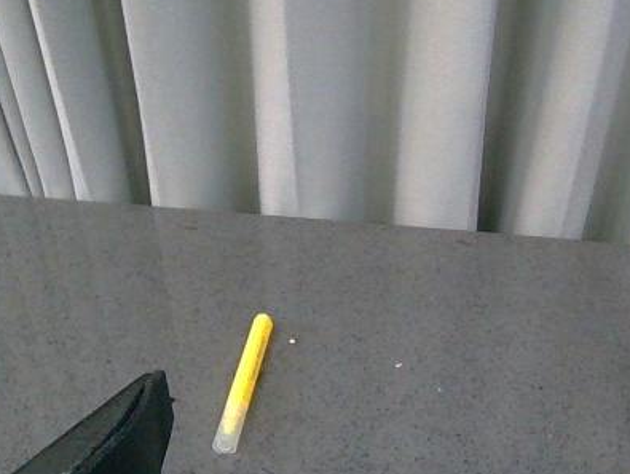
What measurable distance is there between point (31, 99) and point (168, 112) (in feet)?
0.442

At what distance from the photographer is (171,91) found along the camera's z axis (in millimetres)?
640

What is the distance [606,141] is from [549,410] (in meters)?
0.313

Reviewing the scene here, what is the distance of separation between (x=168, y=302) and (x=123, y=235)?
137mm

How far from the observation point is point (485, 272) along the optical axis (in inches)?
23.55

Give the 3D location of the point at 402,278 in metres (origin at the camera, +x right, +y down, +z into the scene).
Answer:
(0.082, 0.039, 0.586)

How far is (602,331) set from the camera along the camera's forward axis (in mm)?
516

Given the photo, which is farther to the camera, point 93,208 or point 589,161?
point 93,208

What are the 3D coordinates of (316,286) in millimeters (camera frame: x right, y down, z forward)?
(2, 45, 575)

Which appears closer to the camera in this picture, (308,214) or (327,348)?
(327,348)

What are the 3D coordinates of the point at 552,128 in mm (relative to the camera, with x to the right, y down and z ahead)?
(230, -105, 603)

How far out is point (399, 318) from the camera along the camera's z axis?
0.532m

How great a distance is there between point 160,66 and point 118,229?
0.556 ft

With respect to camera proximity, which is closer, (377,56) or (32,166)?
(377,56)

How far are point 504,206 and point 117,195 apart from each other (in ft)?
1.420

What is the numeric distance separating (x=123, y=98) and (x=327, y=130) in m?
0.220

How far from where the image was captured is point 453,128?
60.8 centimetres

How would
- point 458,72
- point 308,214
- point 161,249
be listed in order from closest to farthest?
1. point 458,72
2. point 161,249
3. point 308,214

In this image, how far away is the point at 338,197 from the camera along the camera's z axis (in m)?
0.688

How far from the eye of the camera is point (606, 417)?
16.85 inches

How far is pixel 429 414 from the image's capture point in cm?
43.5

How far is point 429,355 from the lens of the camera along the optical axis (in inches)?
19.30

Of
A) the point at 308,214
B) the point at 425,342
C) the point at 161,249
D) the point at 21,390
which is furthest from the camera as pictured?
the point at 308,214
